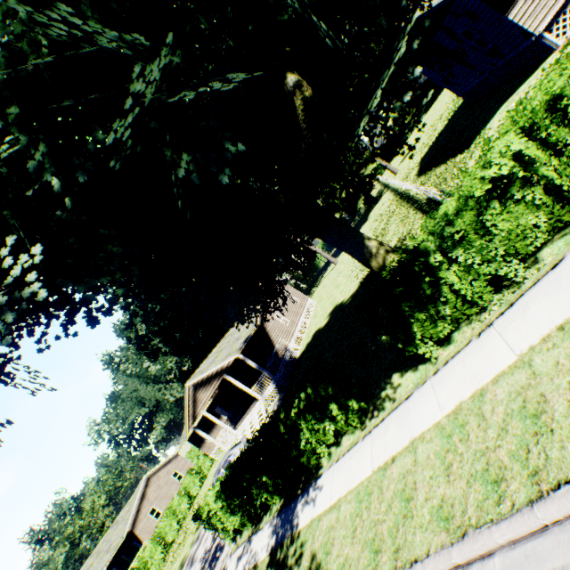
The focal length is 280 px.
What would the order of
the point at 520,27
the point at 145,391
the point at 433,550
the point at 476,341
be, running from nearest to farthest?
1. the point at 433,550
2. the point at 476,341
3. the point at 520,27
4. the point at 145,391

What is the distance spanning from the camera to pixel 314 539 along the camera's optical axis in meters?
6.98

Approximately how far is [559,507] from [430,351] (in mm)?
3874

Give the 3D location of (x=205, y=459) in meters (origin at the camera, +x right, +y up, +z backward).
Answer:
(-9.76, -21.33, -34.91)

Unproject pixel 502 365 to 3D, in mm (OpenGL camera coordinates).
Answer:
(3779, -1399, -4945)

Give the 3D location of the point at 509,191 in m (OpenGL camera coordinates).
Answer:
(4.25, 1.78, -5.39)

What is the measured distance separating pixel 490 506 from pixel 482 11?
56.1ft

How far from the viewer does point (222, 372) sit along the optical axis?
2244 cm

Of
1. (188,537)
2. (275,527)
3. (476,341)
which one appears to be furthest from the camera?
(188,537)

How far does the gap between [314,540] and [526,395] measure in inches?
238

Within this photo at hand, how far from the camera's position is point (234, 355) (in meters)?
20.7

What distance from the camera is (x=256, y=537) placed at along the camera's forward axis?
402 inches

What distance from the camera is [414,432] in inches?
235

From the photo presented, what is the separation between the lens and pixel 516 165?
5.16 m

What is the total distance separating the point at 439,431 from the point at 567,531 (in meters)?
2.28

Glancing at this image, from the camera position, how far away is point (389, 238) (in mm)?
18750

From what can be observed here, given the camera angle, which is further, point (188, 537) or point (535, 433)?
point (188, 537)

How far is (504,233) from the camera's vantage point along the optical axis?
5.64 m

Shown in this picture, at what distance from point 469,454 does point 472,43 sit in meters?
18.5

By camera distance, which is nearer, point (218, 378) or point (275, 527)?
point (275, 527)

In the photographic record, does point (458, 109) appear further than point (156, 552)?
No

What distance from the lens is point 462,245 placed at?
5.78 metres

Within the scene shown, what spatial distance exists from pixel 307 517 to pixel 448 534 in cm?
501
